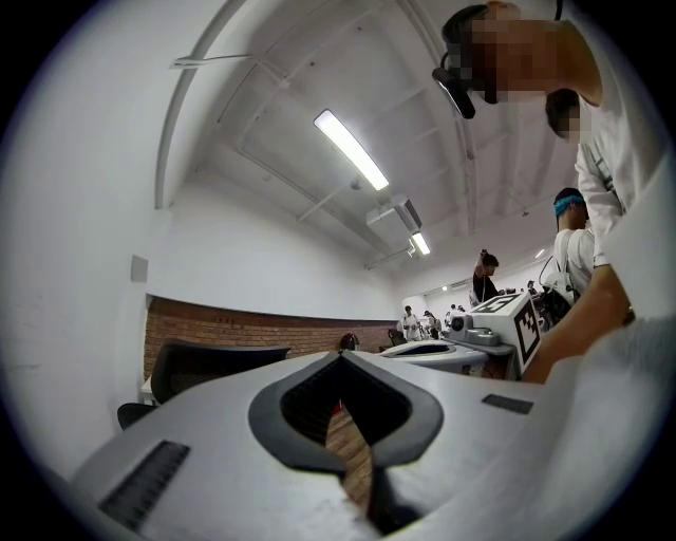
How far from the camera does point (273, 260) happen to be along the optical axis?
7.164 ft

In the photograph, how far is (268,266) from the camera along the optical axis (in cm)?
209.8

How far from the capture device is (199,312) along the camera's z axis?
132.5 centimetres

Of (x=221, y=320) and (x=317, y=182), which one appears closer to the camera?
(x=221, y=320)

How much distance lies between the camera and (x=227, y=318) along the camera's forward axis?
5.087 feet

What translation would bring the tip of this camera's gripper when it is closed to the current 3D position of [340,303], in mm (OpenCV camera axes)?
(-9, 595, 2984)

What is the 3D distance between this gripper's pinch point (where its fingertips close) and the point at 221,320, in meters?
1.981

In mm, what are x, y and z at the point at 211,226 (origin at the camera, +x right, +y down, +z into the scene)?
(-1549, -534, 1573)

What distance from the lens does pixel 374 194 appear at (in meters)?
2.872

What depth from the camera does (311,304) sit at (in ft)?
8.220

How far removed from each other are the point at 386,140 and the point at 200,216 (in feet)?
9.041

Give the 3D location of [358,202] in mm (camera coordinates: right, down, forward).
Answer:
(355, -1368, 3012)

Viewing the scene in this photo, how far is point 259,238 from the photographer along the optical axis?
82.49 inches

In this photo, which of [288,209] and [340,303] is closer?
[288,209]

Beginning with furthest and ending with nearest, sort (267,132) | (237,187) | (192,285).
(237,187) → (267,132) → (192,285)

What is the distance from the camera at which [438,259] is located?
4.886 meters

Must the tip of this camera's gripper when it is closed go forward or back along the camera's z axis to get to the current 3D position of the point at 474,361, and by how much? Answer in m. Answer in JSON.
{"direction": "back", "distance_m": 0.018}

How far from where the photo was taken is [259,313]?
1833 millimetres

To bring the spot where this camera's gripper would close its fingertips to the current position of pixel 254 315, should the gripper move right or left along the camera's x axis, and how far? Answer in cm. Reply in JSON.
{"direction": "left", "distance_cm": 109.6}

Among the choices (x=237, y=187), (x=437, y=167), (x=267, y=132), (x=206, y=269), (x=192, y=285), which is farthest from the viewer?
(x=437, y=167)

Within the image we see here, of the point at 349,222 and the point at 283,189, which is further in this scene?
the point at 349,222

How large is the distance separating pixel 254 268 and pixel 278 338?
98.5 centimetres

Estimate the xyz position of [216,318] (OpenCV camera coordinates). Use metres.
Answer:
(-1.367, 0.523, 1.449)

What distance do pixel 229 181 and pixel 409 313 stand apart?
449.4cm

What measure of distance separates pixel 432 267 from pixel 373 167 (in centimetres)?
429.4

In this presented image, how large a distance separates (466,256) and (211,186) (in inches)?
253.64

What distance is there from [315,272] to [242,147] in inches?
87.42
